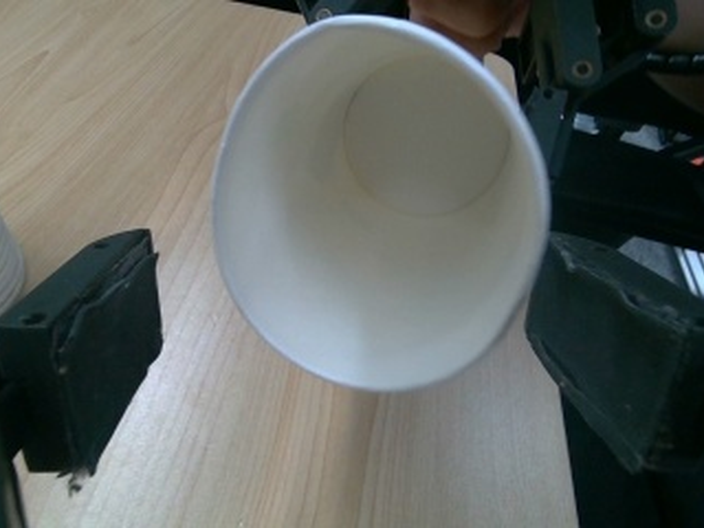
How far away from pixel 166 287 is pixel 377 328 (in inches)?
6.22

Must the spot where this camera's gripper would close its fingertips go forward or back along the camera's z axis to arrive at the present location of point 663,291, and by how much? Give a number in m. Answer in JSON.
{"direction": "back", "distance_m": 0.035}

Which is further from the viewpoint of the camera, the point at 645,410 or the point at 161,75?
the point at 161,75

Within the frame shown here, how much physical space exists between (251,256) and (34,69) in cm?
34.4

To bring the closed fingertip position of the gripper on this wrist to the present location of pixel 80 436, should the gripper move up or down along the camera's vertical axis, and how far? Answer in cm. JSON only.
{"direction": "down", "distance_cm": 2.4}

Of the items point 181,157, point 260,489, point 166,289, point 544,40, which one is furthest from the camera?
point 181,157

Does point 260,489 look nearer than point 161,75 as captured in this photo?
Yes

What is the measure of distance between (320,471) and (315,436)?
1.5cm

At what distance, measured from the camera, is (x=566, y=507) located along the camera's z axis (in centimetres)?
20.8

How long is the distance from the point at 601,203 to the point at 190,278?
11.79 inches

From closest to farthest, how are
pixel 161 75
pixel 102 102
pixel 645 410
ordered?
pixel 645 410, pixel 102 102, pixel 161 75

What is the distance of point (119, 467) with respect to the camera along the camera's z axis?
183 mm

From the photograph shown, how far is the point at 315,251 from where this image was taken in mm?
130

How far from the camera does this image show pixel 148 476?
184mm

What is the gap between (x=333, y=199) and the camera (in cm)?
13.9

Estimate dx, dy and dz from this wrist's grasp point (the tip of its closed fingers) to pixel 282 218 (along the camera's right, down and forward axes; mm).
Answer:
(-19, -14, 10)

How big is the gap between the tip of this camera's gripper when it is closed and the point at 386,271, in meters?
0.02

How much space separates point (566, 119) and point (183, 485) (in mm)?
187

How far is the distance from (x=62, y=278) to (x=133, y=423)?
0.470ft

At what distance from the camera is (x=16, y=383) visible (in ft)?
0.21

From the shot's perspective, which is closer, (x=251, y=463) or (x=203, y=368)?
(x=251, y=463)

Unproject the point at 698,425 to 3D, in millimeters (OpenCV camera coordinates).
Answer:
(49, 23, 71)

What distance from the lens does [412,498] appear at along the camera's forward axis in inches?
7.81

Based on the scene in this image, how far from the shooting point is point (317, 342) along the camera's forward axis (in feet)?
0.38

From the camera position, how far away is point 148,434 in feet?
0.63

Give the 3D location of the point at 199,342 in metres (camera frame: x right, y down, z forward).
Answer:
(-0.074, 0.038, 0.224)

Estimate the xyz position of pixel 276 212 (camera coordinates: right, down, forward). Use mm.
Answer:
(-19, -13, 120)
